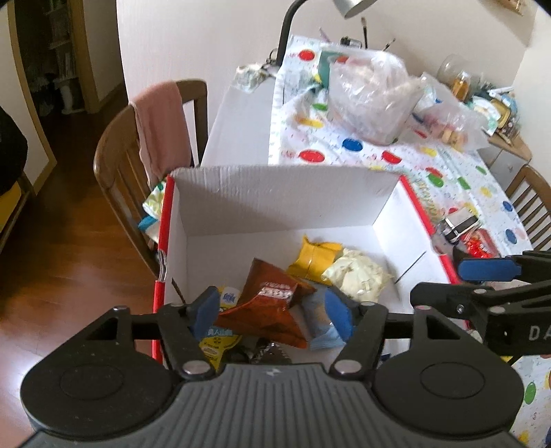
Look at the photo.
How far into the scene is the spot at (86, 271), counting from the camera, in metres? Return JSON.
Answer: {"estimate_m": 1.012}
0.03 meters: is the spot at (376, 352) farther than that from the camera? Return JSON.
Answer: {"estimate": true}
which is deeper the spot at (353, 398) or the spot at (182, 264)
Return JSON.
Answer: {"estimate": "spot at (182, 264)"}
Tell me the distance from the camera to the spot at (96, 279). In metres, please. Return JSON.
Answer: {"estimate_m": 0.998}
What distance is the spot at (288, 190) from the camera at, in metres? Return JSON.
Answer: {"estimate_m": 0.297}
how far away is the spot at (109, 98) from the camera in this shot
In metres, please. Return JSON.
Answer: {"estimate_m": 2.059}
